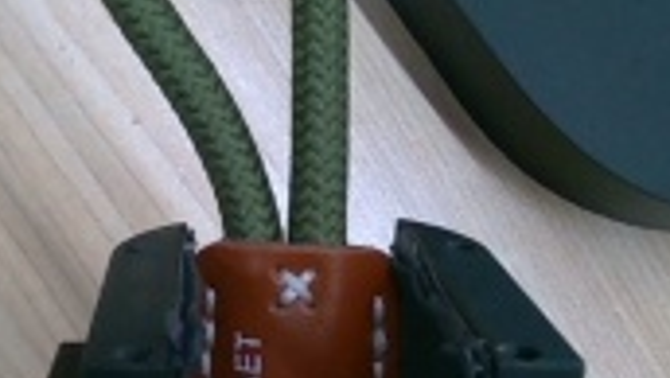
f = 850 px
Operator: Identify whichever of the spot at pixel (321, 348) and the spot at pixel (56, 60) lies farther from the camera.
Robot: I think the spot at pixel (56, 60).
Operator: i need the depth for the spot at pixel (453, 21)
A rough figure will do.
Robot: I'd say 21cm.
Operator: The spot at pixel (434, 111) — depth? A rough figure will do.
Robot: Close to 23cm.
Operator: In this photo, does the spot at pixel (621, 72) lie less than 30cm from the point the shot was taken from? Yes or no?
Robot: yes
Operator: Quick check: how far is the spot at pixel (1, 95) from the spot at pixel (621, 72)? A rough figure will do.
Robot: I'd say 16cm.
